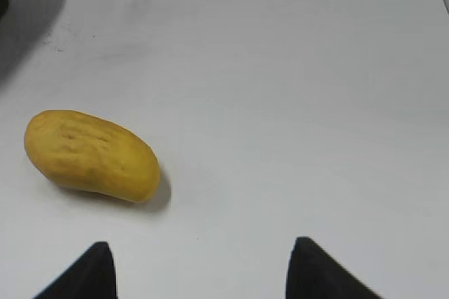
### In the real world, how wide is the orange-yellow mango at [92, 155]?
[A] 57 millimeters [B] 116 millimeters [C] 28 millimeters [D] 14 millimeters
A

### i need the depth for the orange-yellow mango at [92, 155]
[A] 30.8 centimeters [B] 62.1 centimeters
A

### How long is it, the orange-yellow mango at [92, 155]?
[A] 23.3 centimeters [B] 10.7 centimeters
B

